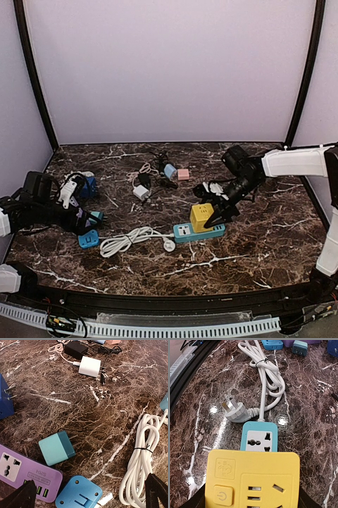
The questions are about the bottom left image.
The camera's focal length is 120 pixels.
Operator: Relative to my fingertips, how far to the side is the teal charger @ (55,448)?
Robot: Just about 4.1 cm to the left.
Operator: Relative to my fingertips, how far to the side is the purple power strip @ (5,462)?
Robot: Just about 11.4 cm to the left.
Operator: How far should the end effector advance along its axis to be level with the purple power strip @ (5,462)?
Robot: The purple power strip @ (5,462): 4.4 cm.
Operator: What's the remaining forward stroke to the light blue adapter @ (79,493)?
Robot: Roughly 4.0 cm.
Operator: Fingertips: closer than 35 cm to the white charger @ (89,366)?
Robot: Yes.
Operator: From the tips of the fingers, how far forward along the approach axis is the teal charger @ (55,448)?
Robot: Looks like 7.4 cm.
